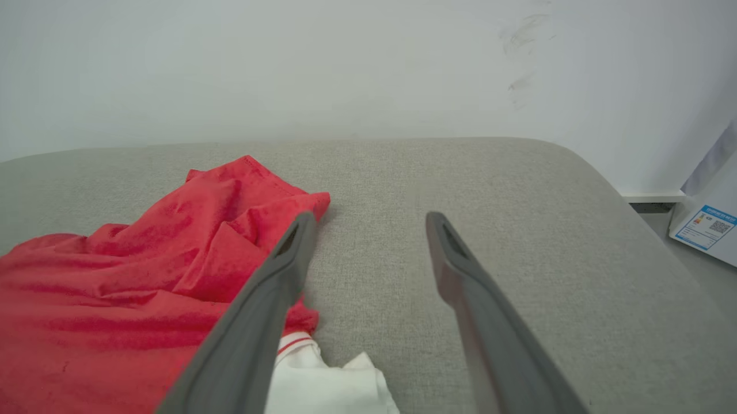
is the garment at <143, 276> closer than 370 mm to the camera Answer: Yes
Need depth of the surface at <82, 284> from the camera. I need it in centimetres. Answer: Around 22.6 cm
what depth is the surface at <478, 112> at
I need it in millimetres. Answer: Around 600 mm
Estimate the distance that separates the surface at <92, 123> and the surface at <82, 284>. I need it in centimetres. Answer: Around 68.3 cm
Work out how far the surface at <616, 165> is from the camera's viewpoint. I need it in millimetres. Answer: Around 659 mm
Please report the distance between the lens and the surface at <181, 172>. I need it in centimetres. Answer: Around 39.0 cm
